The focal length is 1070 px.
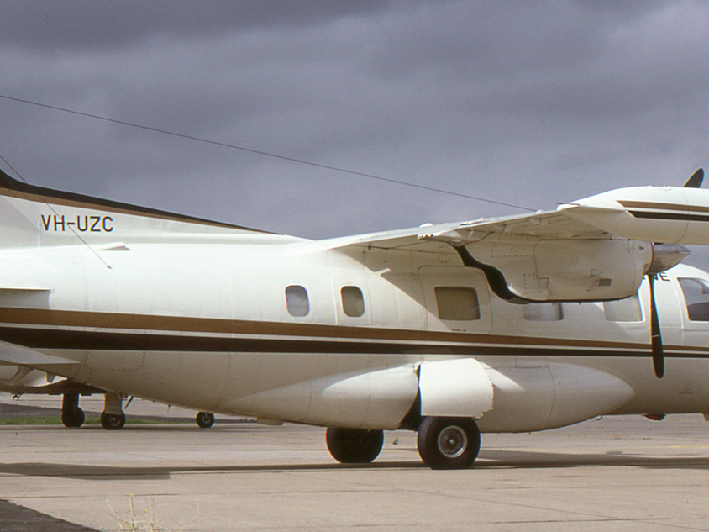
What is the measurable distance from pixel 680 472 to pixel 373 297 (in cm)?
524

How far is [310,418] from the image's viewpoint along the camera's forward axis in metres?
15.9

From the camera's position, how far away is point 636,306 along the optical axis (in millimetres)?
18105

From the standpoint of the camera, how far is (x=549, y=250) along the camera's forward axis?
16510 mm

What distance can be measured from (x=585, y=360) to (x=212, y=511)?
29.3 ft

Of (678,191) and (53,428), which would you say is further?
(53,428)

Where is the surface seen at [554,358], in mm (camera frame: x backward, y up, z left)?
(-17280, -1497, -3241)

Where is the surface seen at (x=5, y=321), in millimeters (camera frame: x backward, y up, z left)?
(-14035, -731, 4592)

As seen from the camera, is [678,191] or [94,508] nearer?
[94,508]

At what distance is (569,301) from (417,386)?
2750 mm

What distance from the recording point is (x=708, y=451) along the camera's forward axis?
21.7 metres

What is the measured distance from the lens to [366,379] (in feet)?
52.5

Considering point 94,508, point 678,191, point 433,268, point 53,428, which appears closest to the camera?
point 94,508

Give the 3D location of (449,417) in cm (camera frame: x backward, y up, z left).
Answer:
(-1608, -228, -143)

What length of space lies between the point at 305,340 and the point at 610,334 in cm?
537

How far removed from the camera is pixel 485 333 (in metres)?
16.9

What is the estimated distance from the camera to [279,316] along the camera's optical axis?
1551 cm

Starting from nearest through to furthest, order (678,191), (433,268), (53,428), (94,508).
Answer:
(94,508) → (678,191) → (433,268) → (53,428)

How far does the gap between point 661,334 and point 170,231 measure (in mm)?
8524

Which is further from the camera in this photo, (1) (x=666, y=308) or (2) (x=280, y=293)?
(1) (x=666, y=308)

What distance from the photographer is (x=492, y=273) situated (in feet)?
54.6

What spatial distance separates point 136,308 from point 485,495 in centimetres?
554

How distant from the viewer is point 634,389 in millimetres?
17992
